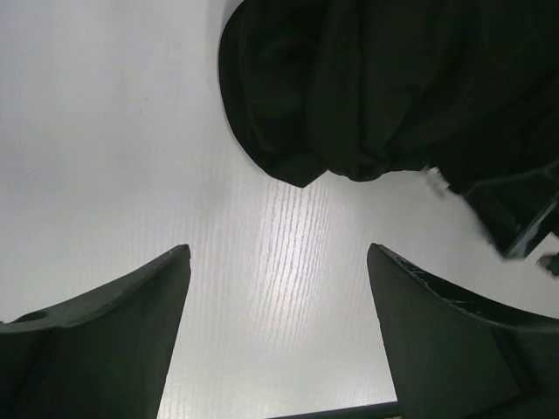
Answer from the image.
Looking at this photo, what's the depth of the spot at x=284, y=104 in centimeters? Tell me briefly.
Its depth is about 20.6 cm.
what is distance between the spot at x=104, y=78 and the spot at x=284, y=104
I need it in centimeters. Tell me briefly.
It comes to 10.7 cm.
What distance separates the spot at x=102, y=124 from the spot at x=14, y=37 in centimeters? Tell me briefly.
5.9 cm
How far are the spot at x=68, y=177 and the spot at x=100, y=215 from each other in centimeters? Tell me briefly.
approx 2.8 cm
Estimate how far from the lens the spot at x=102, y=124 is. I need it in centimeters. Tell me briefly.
Its depth is about 20.0 cm.
